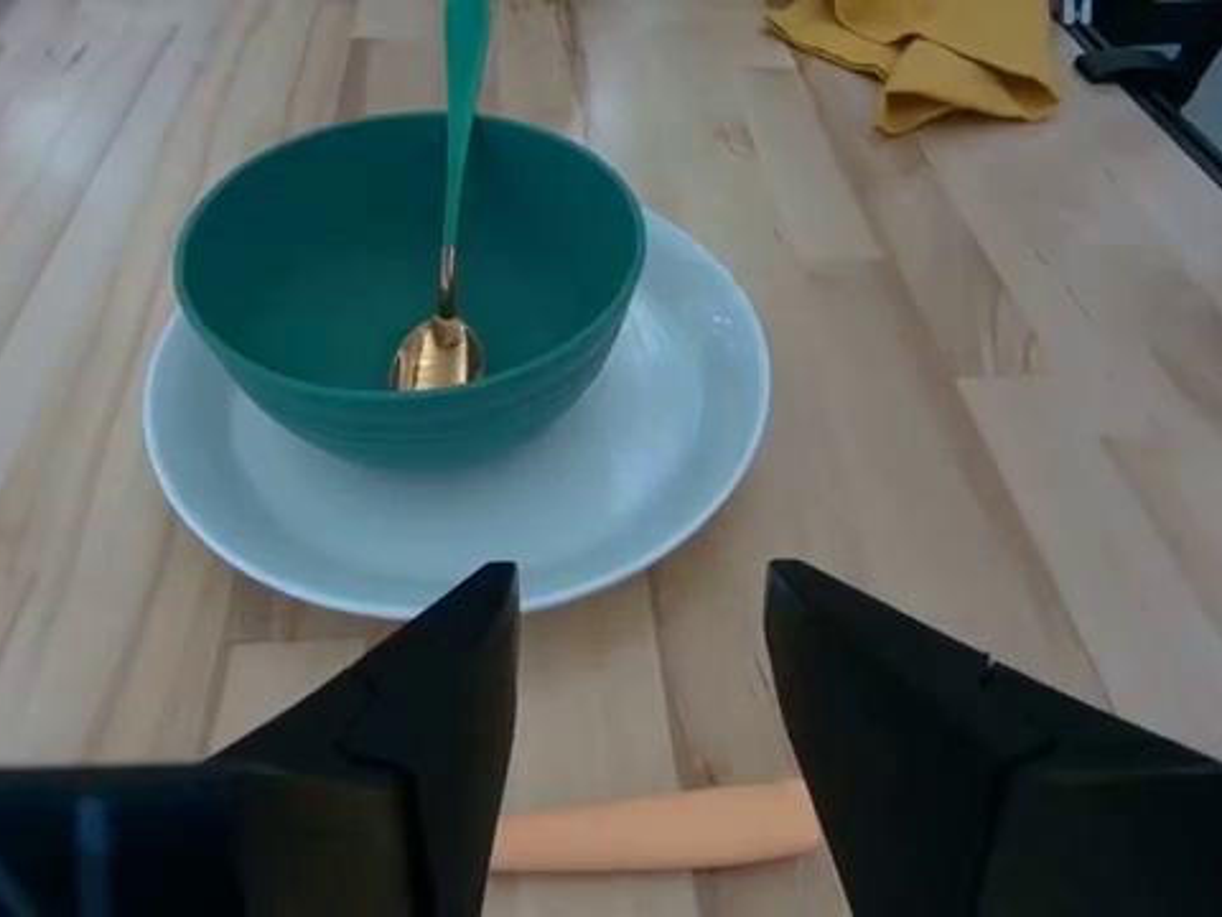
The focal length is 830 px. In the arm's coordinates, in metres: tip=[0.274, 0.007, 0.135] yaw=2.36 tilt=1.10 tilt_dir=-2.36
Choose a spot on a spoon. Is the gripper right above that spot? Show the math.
Spoon: pixel (436, 355)
Spot straight below the gripper: (614, 910)
Gap right in the image ≈ -0.061 m
Gap up in the image ≈ 0.172 m
Image right, in the arm's axes = (cos(yaw), sin(yaw)) = (cos(2.36), sin(2.36)) = (-0.710, 0.704)
Image up, in the arm's axes = (-sin(yaw), cos(yaw)) = (-0.704, -0.710)
Move = gap right × image right + gap up × image up = -0.061 × (-0.710, 0.704) + 0.172 × (-0.704, -0.710) = (-0.078, -0.165) m
New position = tip + move = (0.274, 0.007) + (-0.078, -0.165) = (0.196, -0.158) m
Distance to move = √((-0.078)² + (-0.165)²) = 0.183 m
Lined up (within 0.02 m)? 0.183 ≥ 0.02, so no
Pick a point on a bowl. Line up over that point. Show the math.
Bowl: pixel (306, 258)
Spot straight below the gripper: (614, 910)
Gap right in the image ≈ -0.110 m
Gap up in the image ≈ 0.206 m
Image right, in the arm's axes = (cos(yaw), sin(yaw)) = (cos(2.36), sin(2.36)) = (-0.710, 0.704)
Image up, in the arm's axes = (-sin(yaw), cos(yaw)) = (-0.704, -0.710)
Move = gap right × image right + gap up × image up = -0.110 × (-0.710, 0.704) + 0.206 × (-0.704, -0.710) = (-0.067, -0.224) m
New position = tip + move = (0.274, 0.007) + (-0.067, -0.224) = (0.207, -0.217) m
Distance to move = √((-0.067)² + (-0.224)²) = 0.234 m
Lined up to begin with (within 0.02 m)? 0.234 ≥ 0.02, so no
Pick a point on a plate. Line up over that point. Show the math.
Plate: pixel (357, 536)
Spot straight below the gripper: (614, 910)
Gap right in the image ≈ -0.084 m
Gap up in the image ≈ 0.111 m
Image right, in the arm's axes = (cos(yaw), sin(yaw)) = (cos(2.36), sin(2.36)) = (-0.710, 0.704)
Image up, in the arm's axes = (-sin(yaw), cos(yaw)) = (-0.704, -0.710)
Move = gap right × image right + gap up × image up = -0.084 × (-0.710, 0.704) + 0.111 × (-0.704, -0.710) = (-0.019, -0.138) m
New position = tip + move = (0.274, 0.007) + (-0.019, -0.138) = (0.255, -0.131) m
Distance to move = √((-0.019)² + (-0.138)²) = 0.139 m
Lined up to begin with (within 0.02 m)? 0.139 ≥ 0.02, so no
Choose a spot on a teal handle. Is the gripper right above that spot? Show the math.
Teal handle: pixel (459, 123)
Spot straight below the gripper: (614, 910)
Gap right in the image ≈ -0.052 m
Gap up in the image ≈ 0.234 m
Image right, in the arm's axes = (cos(yaw), sin(yaw)) = (cos(2.36), sin(2.36)) = (-0.710, 0.704)
Image up, in the arm's axes = (-sin(yaw), cos(yaw)) = (-0.704, -0.710)
Move = gap right × image right + gap up × image up = -0.052 × (-0.710, 0.704) + 0.234 × (-0.704, -0.710) = (-0.128, -0.203) m
New position = tip + move = (0.274, 0.007) + (-0.128, -0.203) = (0.146, -0.196) m
Distance to move = √((-0.128)² + (-0.203)²) = 0.240 m
Lined up (within 0.02 m)? 0.240 ≥ 0.02, so no
